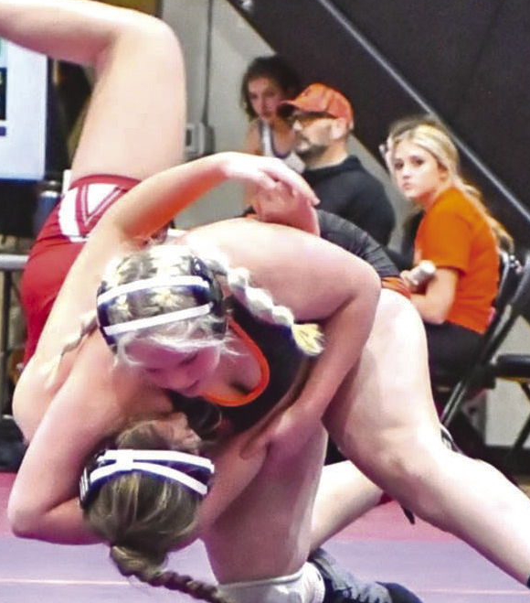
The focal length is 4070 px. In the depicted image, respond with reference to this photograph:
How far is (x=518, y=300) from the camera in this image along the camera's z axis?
42.9ft

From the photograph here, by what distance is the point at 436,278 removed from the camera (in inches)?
499

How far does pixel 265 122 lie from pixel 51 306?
21.4 feet

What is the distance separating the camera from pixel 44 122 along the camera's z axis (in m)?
15.2

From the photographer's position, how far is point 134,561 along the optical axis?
5.95 m

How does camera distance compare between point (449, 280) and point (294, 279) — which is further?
point (449, 280)

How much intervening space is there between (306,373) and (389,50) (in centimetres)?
801

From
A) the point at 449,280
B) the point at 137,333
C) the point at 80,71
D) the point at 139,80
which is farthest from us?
the point at 80,71

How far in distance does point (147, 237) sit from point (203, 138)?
1133 cm

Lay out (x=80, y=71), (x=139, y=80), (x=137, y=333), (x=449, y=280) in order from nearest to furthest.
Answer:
(x=137, y=333), (x=139, y=80), (x=449, y=280), (x=80, y=71)

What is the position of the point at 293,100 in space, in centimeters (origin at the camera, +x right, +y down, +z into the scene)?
(10, -67, 1350)

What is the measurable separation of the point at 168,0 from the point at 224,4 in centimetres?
40

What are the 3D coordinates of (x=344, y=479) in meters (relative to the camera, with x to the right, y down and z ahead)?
(0.14, 0.32, 7.42)

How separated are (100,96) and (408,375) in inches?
54.0

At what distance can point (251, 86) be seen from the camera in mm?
14686

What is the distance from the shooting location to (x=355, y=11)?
14.5 m

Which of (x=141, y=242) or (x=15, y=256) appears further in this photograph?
(x=15, y=256)

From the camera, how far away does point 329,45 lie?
14.6m

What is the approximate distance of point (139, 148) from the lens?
7894 mm

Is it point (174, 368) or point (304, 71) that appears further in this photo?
point (304, 71)

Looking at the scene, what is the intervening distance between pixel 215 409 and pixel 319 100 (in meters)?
6.80

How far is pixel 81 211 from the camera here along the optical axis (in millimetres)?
7767

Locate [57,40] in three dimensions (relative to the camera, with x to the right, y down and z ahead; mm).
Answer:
(-405, -508, 7934)
